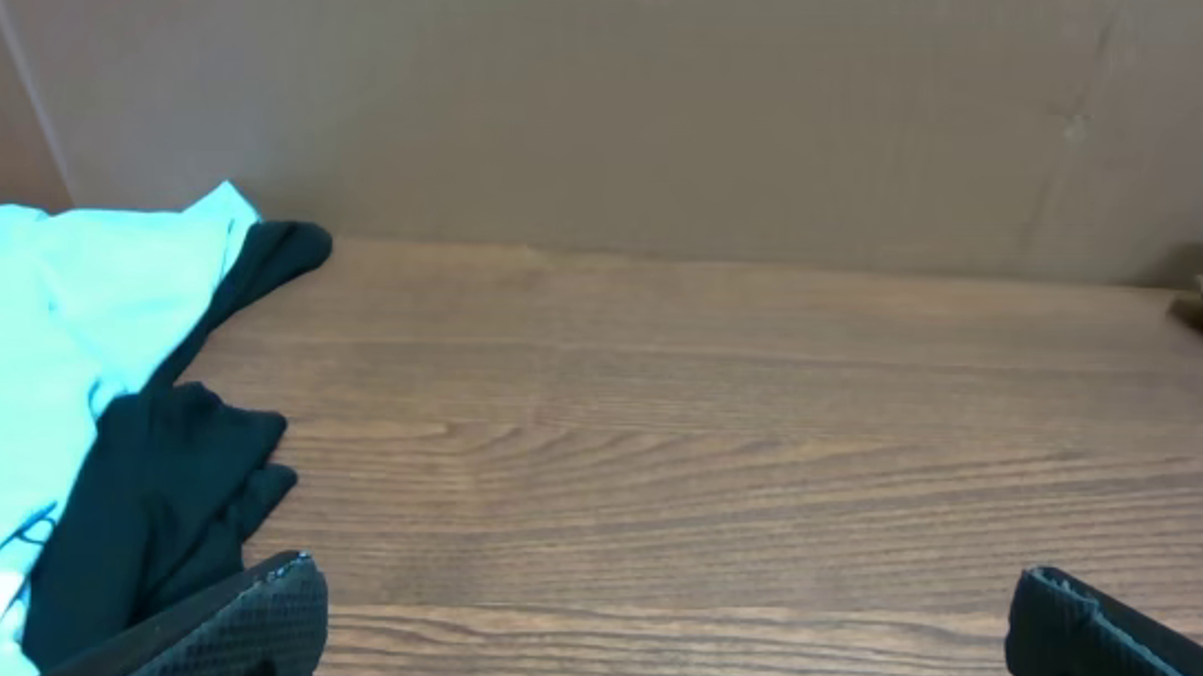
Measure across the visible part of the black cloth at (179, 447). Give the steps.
Real size ~ 8.8 cm
Edge pixels: (110, 406), (273, 505)
Size in the image = sqrt((273 - 110)**2 + (505 - 406)**2) = 191 px
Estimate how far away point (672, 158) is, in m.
0.580
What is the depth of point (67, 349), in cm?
36.0
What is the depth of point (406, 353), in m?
0.452
